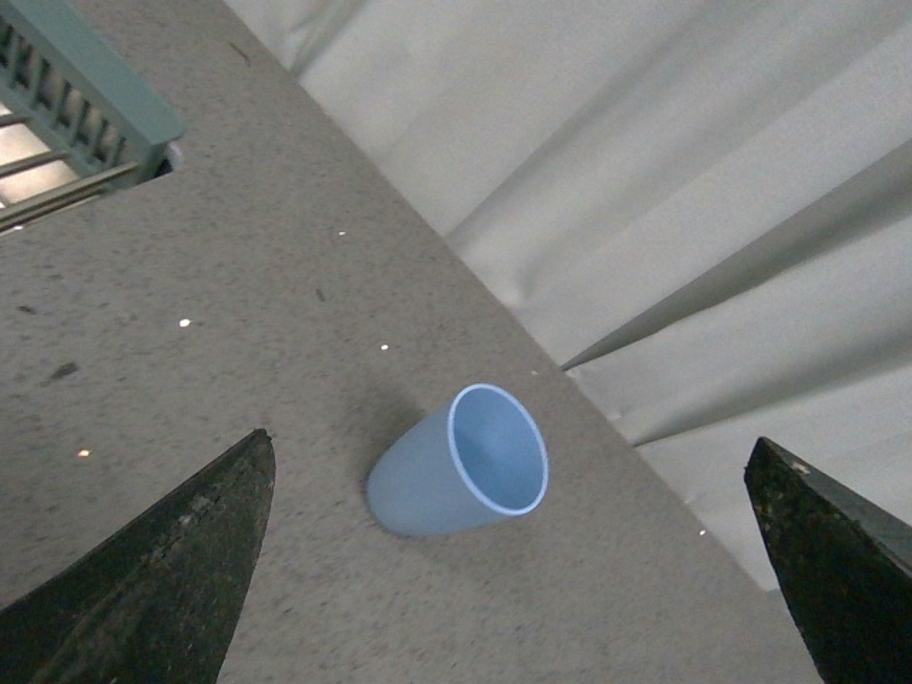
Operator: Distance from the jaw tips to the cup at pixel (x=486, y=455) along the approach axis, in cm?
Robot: Approximately 21.8 cm.
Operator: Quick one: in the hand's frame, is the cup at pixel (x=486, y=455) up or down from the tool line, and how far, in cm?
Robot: Down by 18.2 cm.
